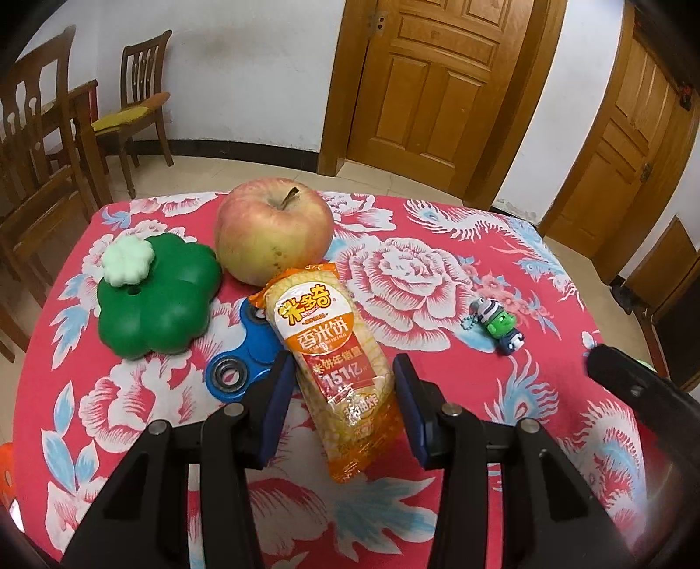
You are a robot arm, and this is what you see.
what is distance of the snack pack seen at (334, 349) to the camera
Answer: 0.112 m or so.
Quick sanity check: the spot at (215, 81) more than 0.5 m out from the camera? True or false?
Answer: true
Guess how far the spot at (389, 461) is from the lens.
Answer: It's roughly 0.116 m from the lens.
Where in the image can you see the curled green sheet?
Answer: I don't see the curled green sheet anywhere in the frame.
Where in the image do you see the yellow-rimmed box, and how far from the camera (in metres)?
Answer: There isn't a yellow-rimmed box in this view.
